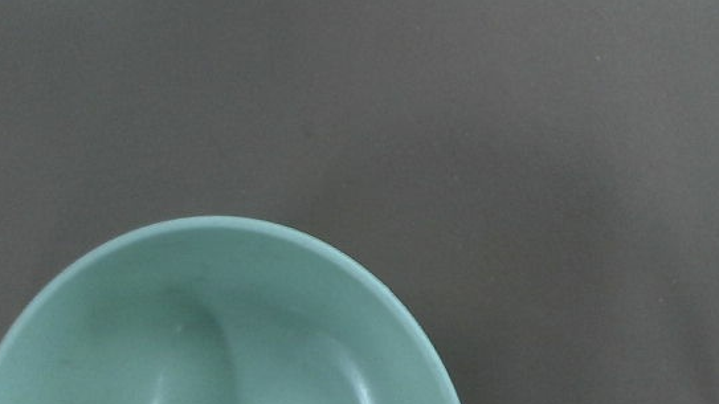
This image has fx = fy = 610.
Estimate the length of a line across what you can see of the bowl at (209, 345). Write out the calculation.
Actual size ≈ 11.4 cm
Opposite edges: (0, 345), (431, 345)
Size in pixels = 431 - 0 = 431 px
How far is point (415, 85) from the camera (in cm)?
21.4
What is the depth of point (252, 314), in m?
0.19
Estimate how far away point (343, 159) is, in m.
0.21
